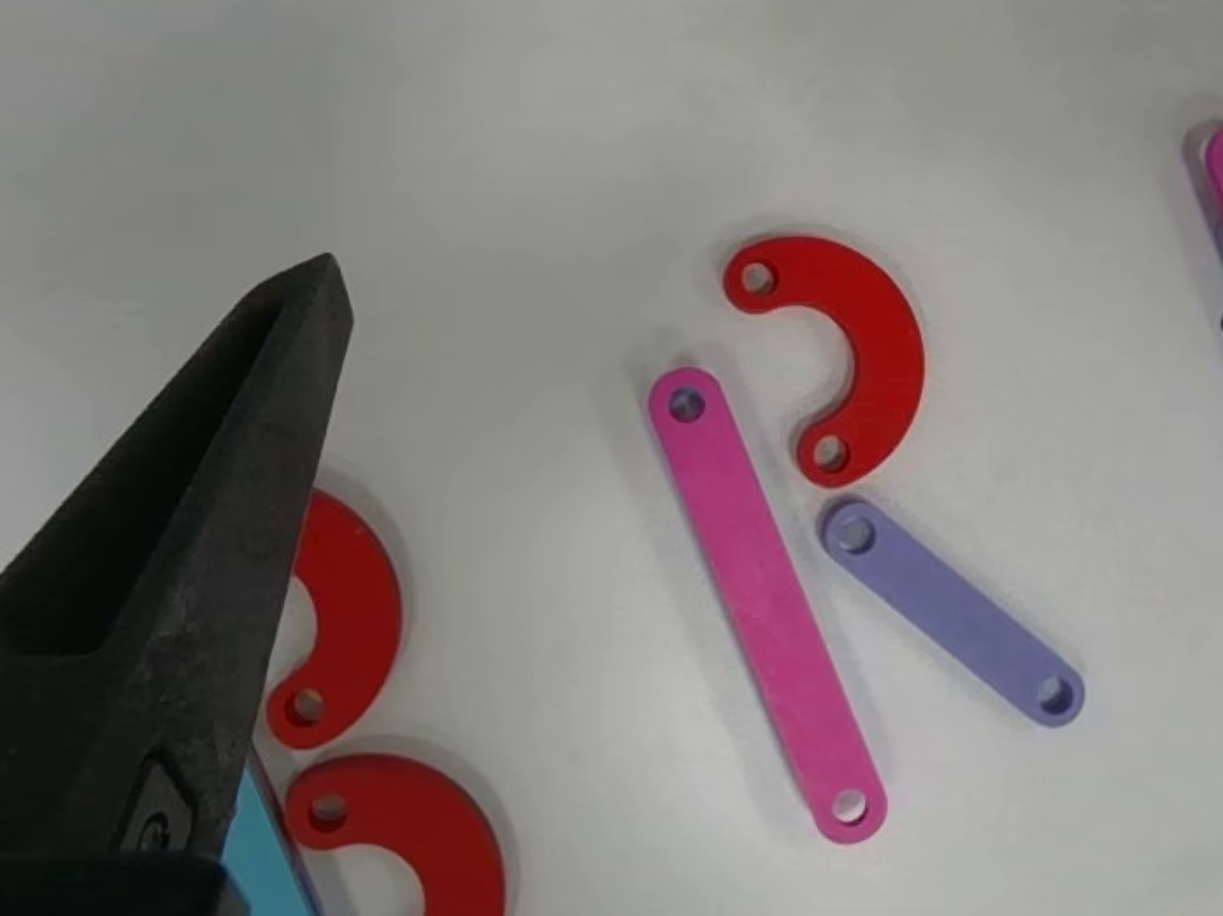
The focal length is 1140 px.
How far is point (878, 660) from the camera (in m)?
0.308
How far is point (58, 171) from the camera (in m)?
0.289
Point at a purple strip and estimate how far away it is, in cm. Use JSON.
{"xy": [953, 613], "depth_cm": 30.6}
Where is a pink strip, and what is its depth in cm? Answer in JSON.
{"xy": [765, 604], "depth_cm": 29.3}
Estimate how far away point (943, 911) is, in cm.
30.7
